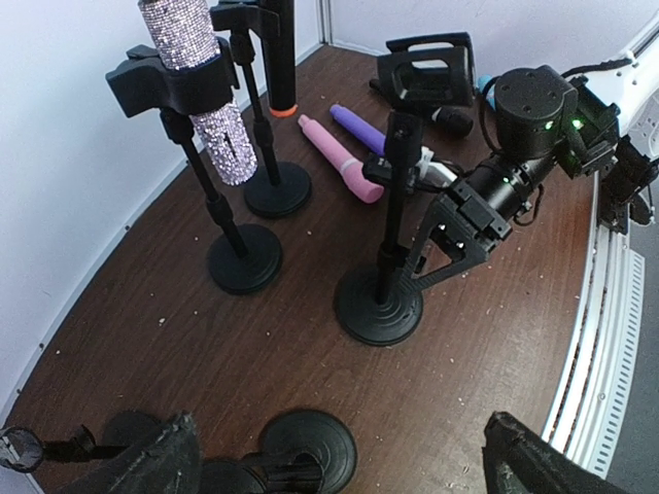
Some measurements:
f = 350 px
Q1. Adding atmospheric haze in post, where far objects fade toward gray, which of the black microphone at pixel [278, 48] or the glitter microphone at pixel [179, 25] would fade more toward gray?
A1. The black microphone

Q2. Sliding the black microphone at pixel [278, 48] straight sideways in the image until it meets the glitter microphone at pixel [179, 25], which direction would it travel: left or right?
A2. Left

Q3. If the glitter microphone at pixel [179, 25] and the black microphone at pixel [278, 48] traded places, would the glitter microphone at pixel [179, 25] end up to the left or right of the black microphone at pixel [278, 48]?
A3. Right

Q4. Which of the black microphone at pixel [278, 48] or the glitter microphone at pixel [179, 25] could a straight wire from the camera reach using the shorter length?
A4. The glitter microphone

